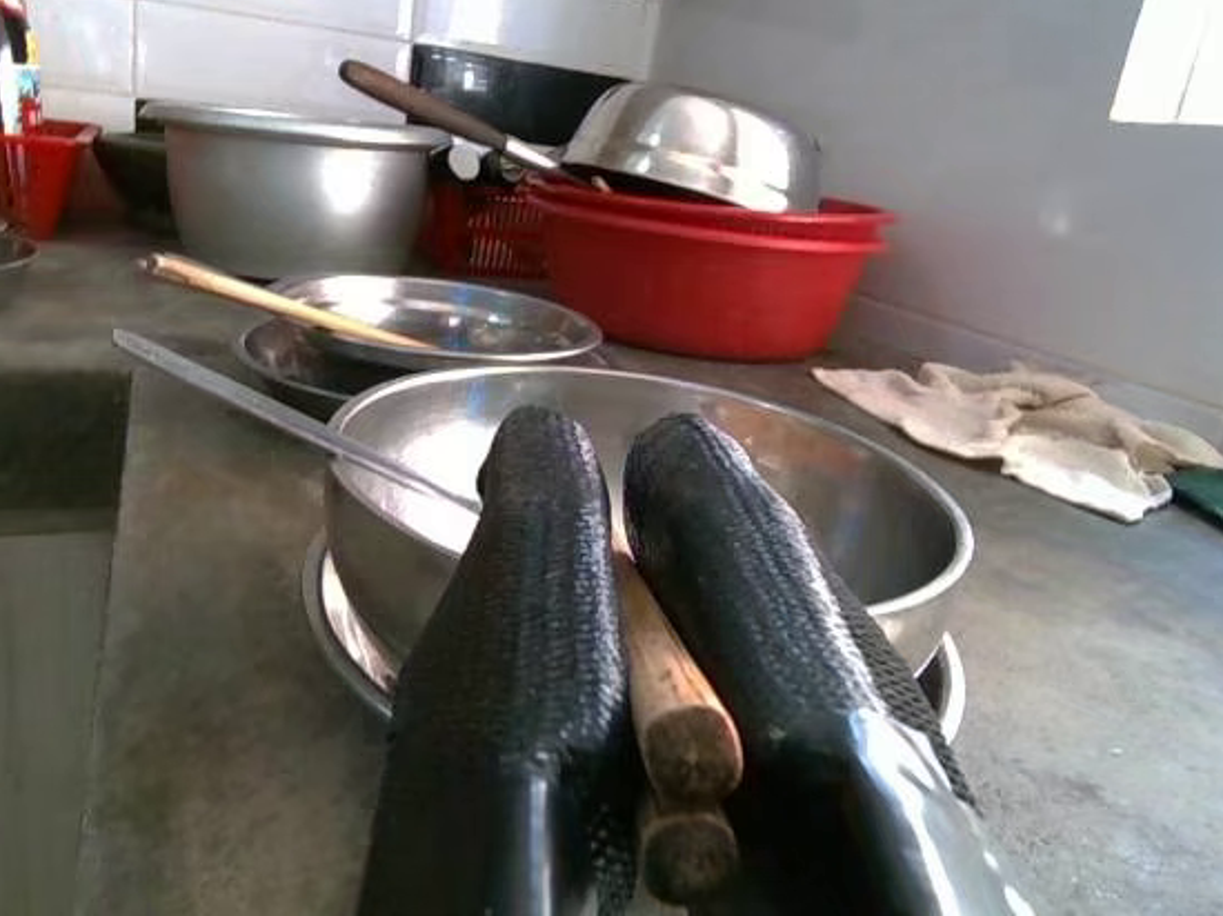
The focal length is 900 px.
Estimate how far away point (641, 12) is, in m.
1.078
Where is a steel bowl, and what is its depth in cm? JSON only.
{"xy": [279, 194], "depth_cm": 65.1}
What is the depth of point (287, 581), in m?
0.270
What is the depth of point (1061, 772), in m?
0.229
